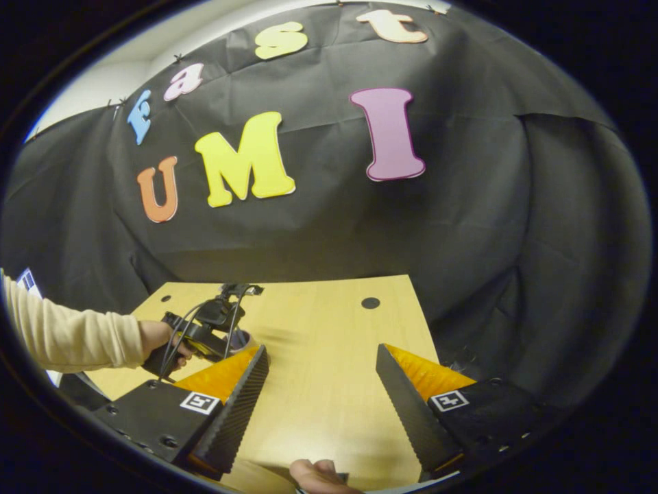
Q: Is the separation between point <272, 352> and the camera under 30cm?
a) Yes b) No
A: b
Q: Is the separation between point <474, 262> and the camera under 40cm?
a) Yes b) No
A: b
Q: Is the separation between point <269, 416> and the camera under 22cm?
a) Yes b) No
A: b
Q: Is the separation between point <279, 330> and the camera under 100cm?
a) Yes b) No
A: a
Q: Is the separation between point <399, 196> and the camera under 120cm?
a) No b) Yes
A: b
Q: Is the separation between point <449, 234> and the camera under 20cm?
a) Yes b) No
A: b
